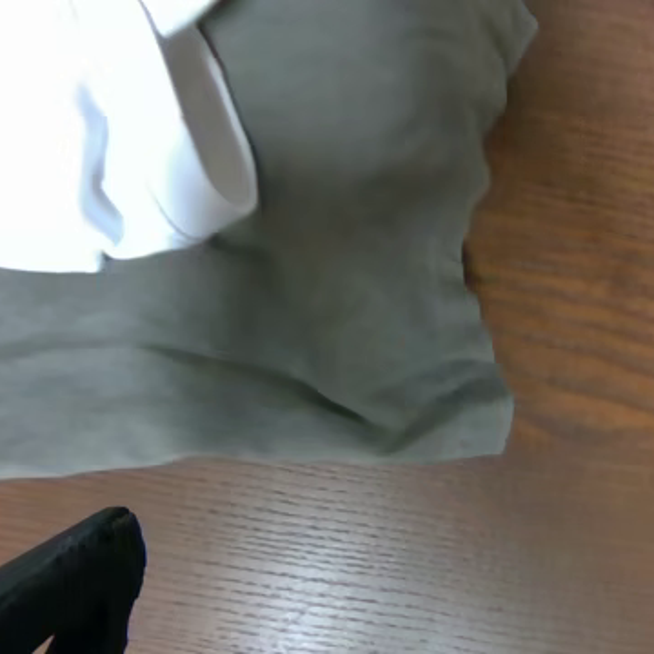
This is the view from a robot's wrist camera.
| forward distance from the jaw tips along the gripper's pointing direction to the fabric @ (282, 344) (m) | 0.08 |
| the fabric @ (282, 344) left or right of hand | left |
